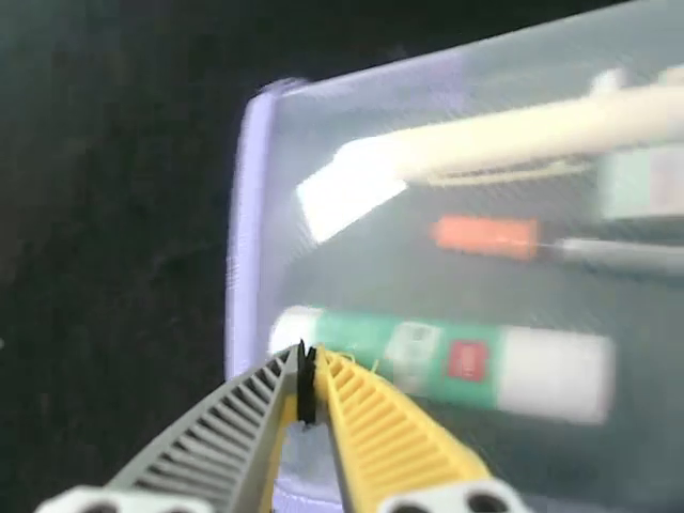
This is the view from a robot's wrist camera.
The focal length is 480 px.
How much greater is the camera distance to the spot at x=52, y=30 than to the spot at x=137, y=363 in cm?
5.2 centimeters
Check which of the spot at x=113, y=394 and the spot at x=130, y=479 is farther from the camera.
The spot at x=113, y=394
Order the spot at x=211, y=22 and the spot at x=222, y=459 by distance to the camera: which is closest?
The spot at x=222, y=459
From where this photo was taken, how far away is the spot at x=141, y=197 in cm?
20.0 centimeters
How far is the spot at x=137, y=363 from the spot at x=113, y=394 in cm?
1.7 centimeters
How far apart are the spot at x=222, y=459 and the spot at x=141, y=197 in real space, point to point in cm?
13.9 centimeters
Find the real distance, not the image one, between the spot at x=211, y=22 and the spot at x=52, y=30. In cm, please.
10.1 centimeters
